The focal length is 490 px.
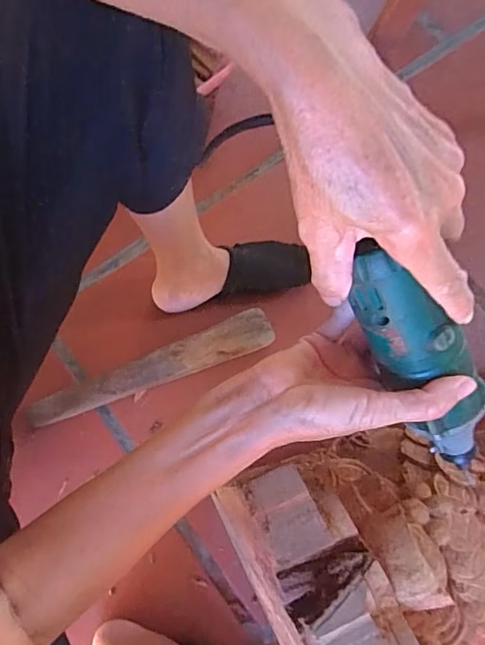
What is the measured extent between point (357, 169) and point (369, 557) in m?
0.265

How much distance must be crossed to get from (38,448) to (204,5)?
1.757 ft

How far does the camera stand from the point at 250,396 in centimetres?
32.3

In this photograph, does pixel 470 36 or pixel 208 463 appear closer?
pixel 208 463

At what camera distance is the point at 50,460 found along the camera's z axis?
1.931 ft

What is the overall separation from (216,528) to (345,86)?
0.526 m

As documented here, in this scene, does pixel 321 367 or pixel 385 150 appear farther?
pixel 321 367

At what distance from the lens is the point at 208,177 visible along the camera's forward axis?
2.494 feet

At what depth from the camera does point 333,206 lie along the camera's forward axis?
25.9 cm

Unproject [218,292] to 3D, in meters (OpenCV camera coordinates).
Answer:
(-0.040, -0.036, 0.677)

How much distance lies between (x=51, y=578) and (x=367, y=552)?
224 mm

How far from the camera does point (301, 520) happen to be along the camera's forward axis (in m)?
0.351

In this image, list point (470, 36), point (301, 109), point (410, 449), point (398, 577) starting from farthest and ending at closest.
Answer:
point (470, 36) → point (410, 449) → point (398, 577) → point (301, 109)

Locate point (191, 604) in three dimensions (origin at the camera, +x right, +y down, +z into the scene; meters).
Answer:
(-0.067, 0.353, 0.577)

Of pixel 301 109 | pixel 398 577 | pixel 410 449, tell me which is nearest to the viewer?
pixel 301 109

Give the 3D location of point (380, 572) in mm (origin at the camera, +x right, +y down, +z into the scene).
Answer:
(92, 178, 353)

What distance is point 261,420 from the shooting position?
0.313m

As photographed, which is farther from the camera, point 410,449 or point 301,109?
point 410,449

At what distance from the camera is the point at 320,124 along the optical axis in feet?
0.789

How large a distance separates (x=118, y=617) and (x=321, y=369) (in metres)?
0.431

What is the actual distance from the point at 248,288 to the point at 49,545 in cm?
47.7

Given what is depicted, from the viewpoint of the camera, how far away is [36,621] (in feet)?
0.897

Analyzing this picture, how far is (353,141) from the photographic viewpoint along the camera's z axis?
243 mm
